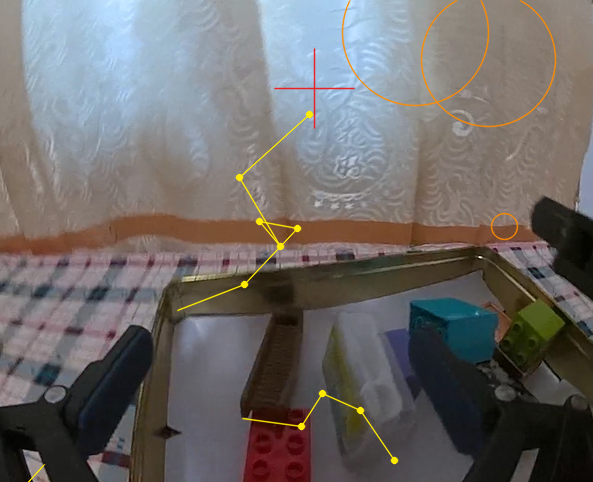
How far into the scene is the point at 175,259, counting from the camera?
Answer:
32.5 centimetres
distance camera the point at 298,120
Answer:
28.4 centimetres
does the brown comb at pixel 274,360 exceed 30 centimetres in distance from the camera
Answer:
no
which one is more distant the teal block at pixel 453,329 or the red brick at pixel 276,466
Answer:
the teal block
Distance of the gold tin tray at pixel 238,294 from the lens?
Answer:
22.7 centimetres
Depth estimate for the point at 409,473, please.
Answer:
12.8 centimetres
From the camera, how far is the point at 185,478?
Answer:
12.0 centimetres
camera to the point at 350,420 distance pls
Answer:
13.3 centimetres
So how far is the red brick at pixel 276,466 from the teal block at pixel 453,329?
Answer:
12.1 centimetres
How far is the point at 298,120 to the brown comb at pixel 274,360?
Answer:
21.7 centimetres
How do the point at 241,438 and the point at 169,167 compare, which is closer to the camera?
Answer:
the point at 241,438
